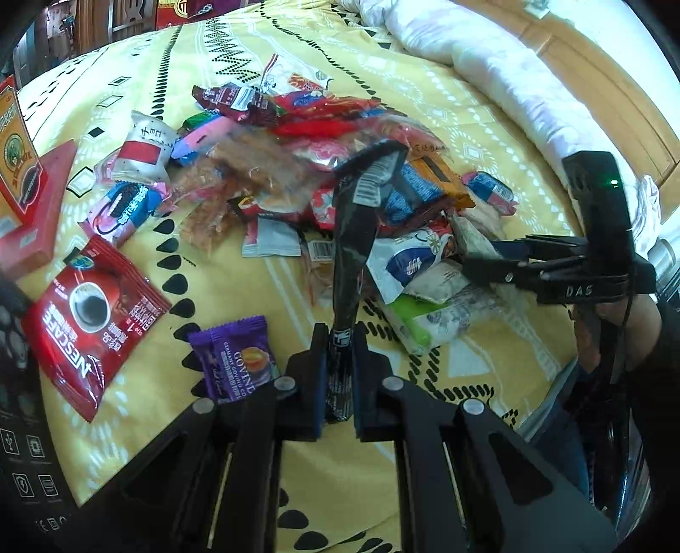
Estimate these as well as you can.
Seen from the camera, point (466, 226) lies at a depth of 7.3 inches.
The distance between the lens and point (334, 95) is 11.7 inches.
As the crow flies, point (141, 170) to point (334, 95) is 10.4 inches.
Between point (533, 292) and point (224, 203), the one that lies farther from the camera is point (224, 203).
Point (141, 170) lies at roughly 5.8 inches from the camera.
Comparing how far point (426, 400) and point (486, 189) are from the camera, the nearer is point (426, 400).
